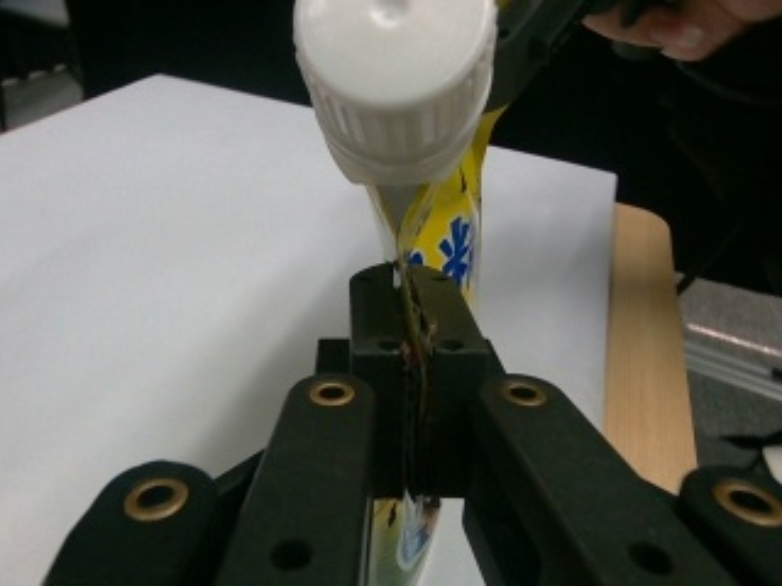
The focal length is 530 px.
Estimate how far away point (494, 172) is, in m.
0.463
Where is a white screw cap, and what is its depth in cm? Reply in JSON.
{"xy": [394, 54], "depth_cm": 7.8}
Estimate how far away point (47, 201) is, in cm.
37.5
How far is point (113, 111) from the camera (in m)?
0.508
